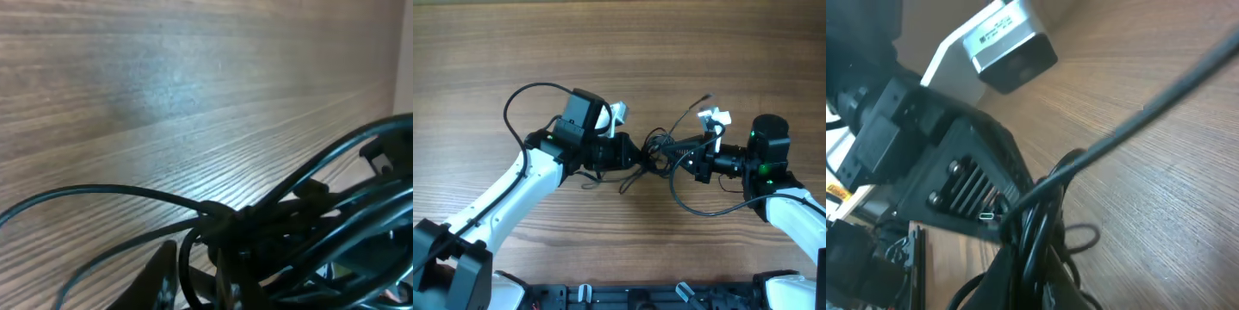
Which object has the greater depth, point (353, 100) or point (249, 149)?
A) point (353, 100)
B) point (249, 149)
A) point (353, 100)
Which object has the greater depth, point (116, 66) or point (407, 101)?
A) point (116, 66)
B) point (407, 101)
B) point (407, 101)
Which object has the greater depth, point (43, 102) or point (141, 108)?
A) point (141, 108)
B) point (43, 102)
A) point (141, 108)
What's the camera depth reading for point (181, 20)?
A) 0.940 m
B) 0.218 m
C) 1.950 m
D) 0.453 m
B) 0.218 m
